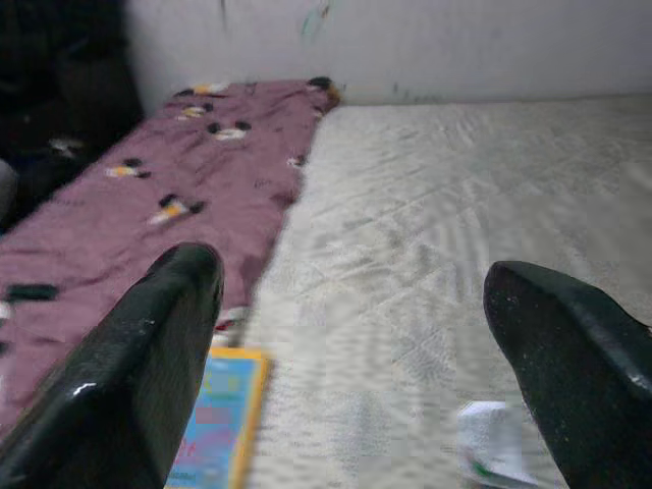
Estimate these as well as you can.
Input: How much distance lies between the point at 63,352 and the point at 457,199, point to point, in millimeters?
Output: Approximately 740 millimeters.
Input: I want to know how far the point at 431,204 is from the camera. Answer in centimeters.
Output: Approximately 87.2 centimeters.
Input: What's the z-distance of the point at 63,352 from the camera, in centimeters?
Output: Approximately 47.4 centimeters.
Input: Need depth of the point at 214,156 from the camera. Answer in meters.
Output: Approximately 1.100 meters.
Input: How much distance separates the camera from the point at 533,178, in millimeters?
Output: Approximately 940 millimeters.
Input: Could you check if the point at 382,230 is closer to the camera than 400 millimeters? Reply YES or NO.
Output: NO.
